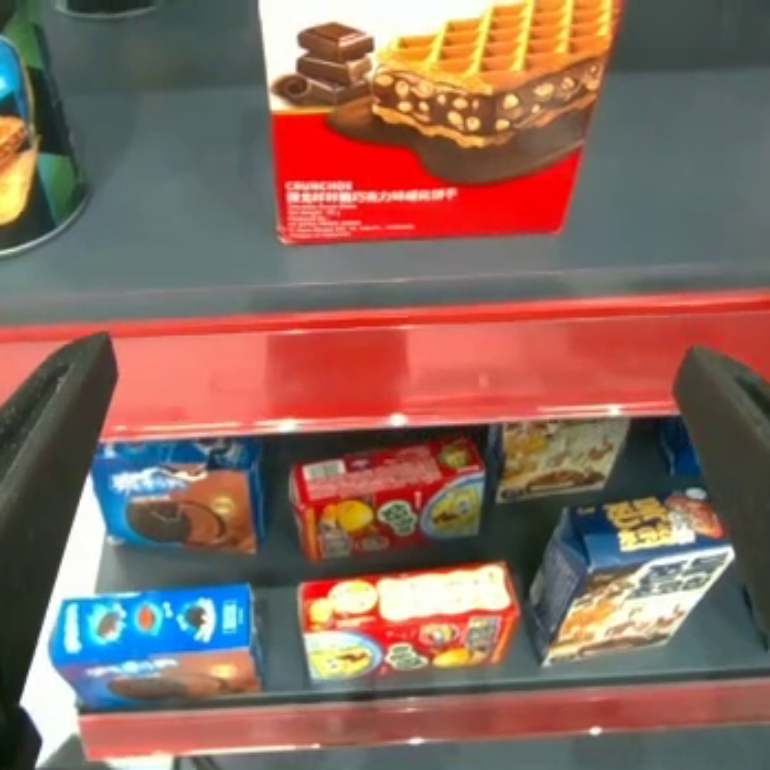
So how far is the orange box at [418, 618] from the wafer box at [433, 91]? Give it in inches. 14
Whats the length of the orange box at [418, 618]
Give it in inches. 6
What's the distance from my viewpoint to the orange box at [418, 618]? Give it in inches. 19
